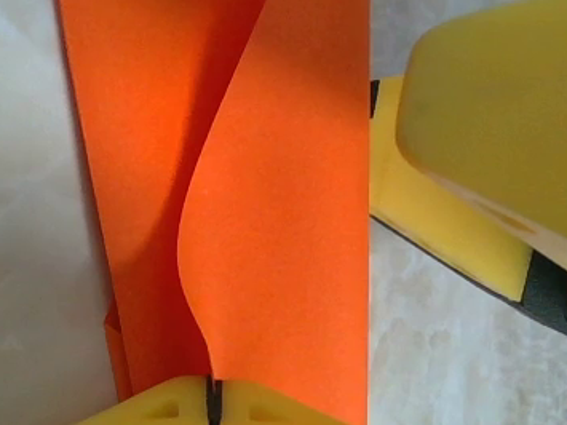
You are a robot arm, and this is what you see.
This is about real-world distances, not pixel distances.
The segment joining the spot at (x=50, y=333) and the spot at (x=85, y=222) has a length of 1.6cm.
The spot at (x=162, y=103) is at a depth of 9.5cm.
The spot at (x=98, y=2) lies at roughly 8.6cm from the camera.
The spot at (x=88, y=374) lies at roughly 8.7cm from the camera.
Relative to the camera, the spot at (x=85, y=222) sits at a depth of 8.7cm.
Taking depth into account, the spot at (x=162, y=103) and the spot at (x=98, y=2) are 1.8cm apart.
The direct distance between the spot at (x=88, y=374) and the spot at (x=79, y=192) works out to 2.6cm.
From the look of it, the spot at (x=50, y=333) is 8.2cm from the camera.
